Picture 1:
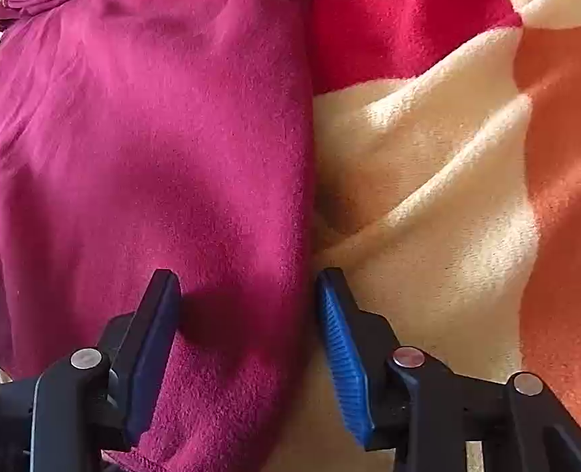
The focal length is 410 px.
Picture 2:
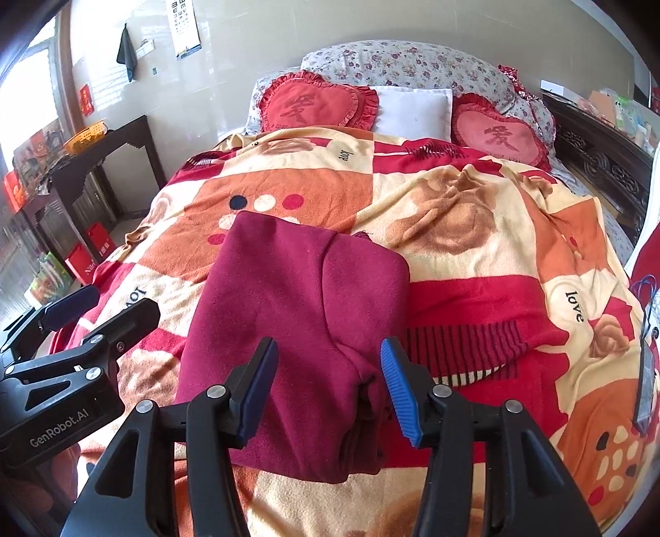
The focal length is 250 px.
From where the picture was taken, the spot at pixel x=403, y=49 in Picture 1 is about 15.3cm away.
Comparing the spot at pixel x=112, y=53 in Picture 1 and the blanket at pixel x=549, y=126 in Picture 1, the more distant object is the spot at pixel x=112, y=53 in Picture 1.
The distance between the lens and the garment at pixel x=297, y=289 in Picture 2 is 23.0cm.
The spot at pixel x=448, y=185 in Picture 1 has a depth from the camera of 13.6cm.
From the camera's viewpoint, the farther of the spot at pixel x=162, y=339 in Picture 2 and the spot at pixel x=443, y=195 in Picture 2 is the spot at pixel x=443, y=195 in Picture 2.
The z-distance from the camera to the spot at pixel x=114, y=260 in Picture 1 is 16.4cm.
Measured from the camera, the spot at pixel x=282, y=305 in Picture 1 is 12.0cm away.
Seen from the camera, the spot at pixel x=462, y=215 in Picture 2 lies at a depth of 30.1cm.
